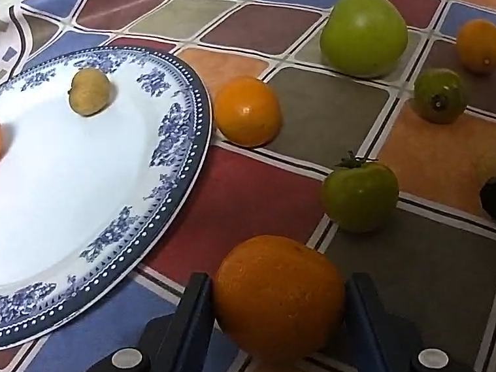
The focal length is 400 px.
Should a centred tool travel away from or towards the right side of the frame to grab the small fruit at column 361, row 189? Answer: Towards
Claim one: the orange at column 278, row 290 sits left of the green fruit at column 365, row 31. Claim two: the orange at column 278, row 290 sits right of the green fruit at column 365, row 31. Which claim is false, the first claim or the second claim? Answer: The second claim
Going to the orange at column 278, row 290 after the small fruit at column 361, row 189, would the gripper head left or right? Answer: Left
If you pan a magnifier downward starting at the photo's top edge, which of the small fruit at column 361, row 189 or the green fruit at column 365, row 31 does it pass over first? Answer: The green fruit
